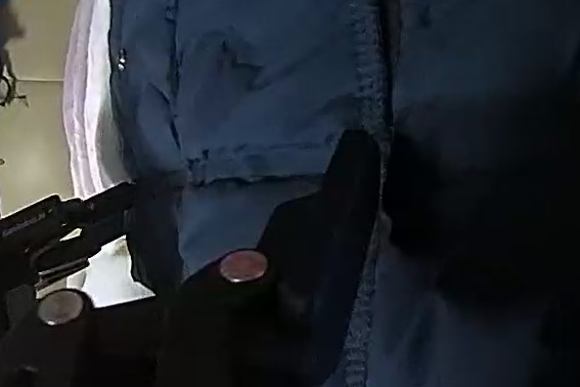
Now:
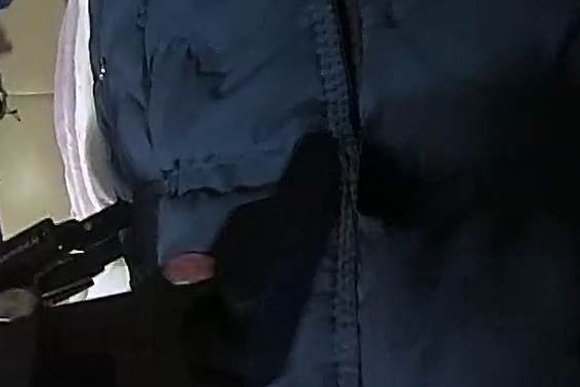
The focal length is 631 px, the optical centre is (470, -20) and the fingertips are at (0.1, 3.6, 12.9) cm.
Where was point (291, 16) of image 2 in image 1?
[331, 15]
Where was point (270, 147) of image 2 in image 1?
[301, 140]
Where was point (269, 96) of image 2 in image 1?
[304, 91]
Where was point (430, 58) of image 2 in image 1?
[460, 61]
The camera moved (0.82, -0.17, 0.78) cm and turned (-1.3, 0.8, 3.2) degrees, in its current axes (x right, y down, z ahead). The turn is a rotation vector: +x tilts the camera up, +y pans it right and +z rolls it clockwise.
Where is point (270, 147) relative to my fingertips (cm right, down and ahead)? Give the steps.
Same point in image 1: (301, 140)
Lens distortion: too large to triangulate
Estimated depth ~ 14.3 cm
Right of the camera ~ -4.8 cm
Down from the camera ~ 4.0 cm
From the fingertips = (right, down, depth) - fingertips = (-4.8, 4.0, 14.3) - (0.1, 3.6, 12.9) = (-4.9, 0.4, 1.4) cm
Is that point where the fingertips would close? maybe
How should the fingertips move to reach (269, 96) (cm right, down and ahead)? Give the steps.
Same point in image 1: (304, 91)
Lens distortion: too large to triangulate
Estimated depth ~ 14.7 cm
Right of the camera ~ -4.9 cm
Down from the camera ~ 2.9 cm
From the fingertips = (right, down, depth) - fingertips = (-4.9, 2.9, 14.7) - (0.1, 3.6, 12.9) = (-5.0, -0.7, 1.8) cm
Is that point where the fingertips would close? no
